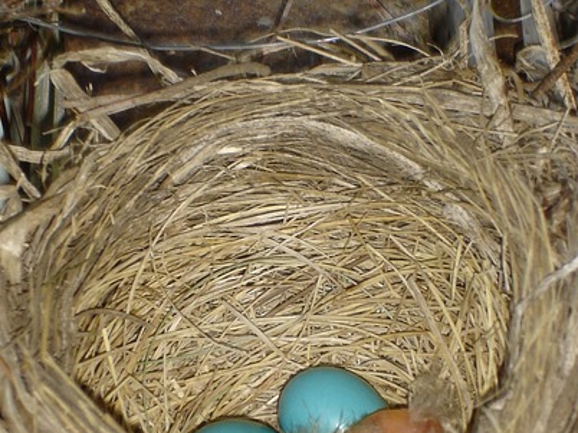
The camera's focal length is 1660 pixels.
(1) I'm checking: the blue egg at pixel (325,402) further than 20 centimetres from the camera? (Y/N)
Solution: Y
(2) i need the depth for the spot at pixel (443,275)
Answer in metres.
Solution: Roughly 0.404 metres.
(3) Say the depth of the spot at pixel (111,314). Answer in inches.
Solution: Close to 15.3 inches.
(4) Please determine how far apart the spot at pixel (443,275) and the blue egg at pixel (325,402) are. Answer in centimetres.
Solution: approx 4.3 centimetres
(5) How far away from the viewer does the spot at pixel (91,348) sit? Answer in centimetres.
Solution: It's about 39.5 centimetres away.
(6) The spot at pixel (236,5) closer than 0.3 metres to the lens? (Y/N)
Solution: N
